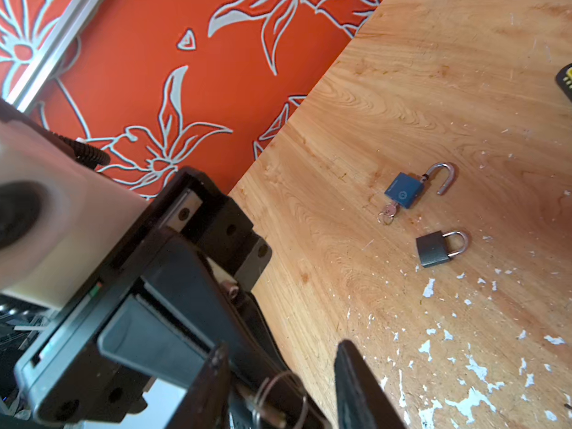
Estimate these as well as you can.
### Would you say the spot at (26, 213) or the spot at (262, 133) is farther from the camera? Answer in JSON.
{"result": "spot at (262, 133)"}

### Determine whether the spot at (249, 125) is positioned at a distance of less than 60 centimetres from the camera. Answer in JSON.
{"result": false}

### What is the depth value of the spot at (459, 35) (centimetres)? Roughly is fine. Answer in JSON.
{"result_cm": 45}

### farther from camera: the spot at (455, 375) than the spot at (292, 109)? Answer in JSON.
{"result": false}

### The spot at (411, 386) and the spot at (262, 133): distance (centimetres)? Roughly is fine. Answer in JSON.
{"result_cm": 59}

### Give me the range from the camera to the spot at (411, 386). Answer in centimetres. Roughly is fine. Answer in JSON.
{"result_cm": 31}

